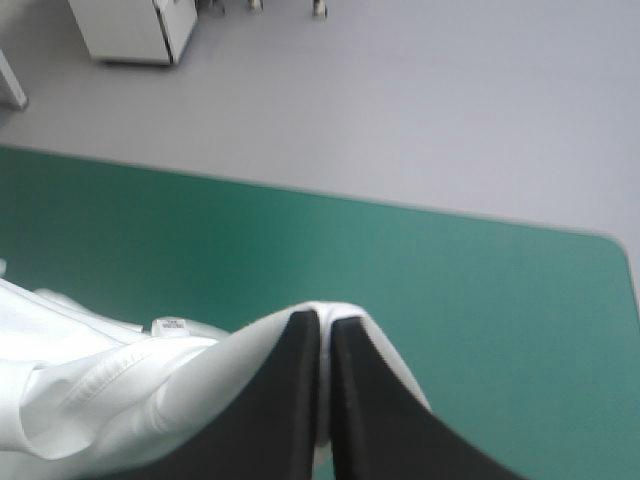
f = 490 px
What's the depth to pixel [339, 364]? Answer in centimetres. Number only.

9.3

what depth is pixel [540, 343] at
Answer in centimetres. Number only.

59.5

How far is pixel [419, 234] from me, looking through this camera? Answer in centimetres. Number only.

69.9

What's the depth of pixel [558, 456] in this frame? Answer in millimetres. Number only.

519

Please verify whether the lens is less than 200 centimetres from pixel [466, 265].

yes

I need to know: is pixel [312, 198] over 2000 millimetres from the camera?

no

